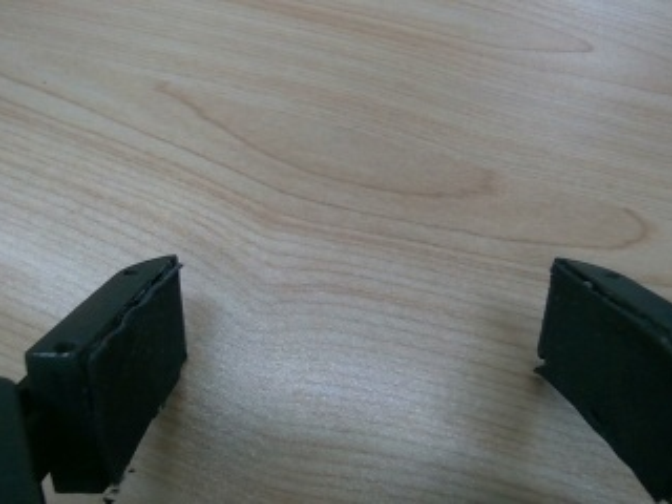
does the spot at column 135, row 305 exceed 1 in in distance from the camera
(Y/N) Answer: Y
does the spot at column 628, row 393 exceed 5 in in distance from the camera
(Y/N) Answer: N
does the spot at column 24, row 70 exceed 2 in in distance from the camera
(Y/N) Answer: Y
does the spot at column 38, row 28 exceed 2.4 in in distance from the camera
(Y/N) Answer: Y
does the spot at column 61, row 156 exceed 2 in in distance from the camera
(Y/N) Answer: Y
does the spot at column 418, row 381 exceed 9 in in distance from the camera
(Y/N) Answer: N
